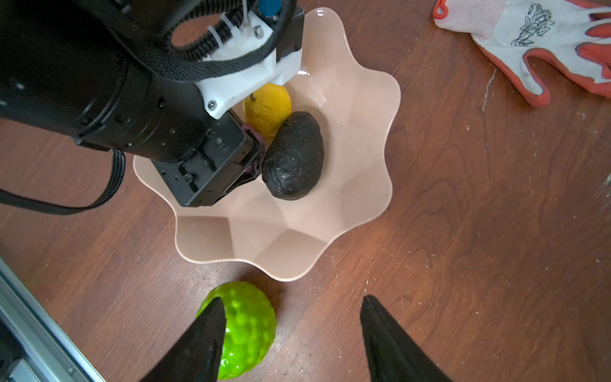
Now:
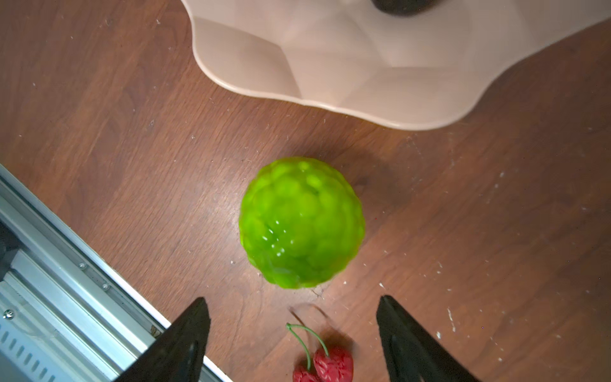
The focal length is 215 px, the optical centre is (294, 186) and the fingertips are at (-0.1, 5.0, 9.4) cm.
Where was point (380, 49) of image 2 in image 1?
[284, 216]
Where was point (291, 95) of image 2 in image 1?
[228, 258]
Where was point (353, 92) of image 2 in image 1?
[263, 252]
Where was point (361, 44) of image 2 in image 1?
[275, 214]
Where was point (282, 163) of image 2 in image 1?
[221, 290]
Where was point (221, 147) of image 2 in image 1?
[190, 269]
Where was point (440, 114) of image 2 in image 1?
[298, 272]
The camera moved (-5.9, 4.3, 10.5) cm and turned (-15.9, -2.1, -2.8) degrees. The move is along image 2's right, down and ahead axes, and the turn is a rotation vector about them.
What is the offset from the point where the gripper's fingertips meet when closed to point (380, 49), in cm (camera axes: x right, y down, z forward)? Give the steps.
Match in image 1: (284, 216)
Lens distortion: small, but non-square pixels can throw off triangulation
Depth by eye: about 13.5 cm
Right of the camera: about 5.4 cm
Down from the camera: about -8.1 cm
From the fingertips = (right, down, depth) - fingertips = (5.4, -8.1, 13.5) - (-0.1, 5.0, 9.4) = (5.5, -13.1, 4.1) cm
Between the fingers? no
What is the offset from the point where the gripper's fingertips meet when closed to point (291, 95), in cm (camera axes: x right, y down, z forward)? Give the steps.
Match in image 1: (228, 258)
Lens distortion: small, but non-square pixels can throw off triangulation
Depth by eye: about 10.8 cm
Right of the camera: about -0.1 cm
Down from the camera: about -4.3 cm
From the fingertips = (right, down, depth) - fingertips = (-0.1, -4.3, 10.8) - (-0.1, 5.0, 9.4) = (0.0, -9.3, 1.4) cm
Between the fingers? no
